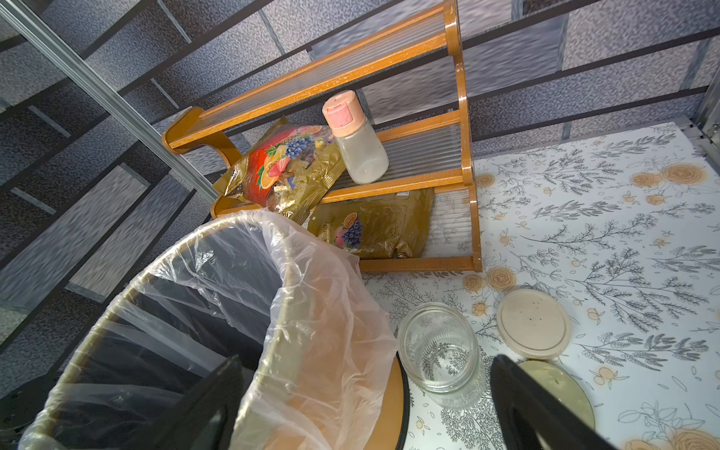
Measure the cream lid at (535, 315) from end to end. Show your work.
Actual size ~ 8.2 cm
Opposite edges: (525, 357), (541, 292)
Apparent size = sqrt((541 - 525)**2 + (357 - 292)**2) = 67 px
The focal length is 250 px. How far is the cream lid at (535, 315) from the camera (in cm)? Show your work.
Depth = focal length * actual size / apparent size = 250 * 8.2 / 67 = 30.6 cm
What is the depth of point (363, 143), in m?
0.347
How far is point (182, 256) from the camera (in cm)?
26.6
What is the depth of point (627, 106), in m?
0.453
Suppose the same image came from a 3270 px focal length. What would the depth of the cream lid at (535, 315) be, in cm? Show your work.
Depth = focal length * actual size / apparent size = 3270 * 8.2 / 67 = 400.2 cm
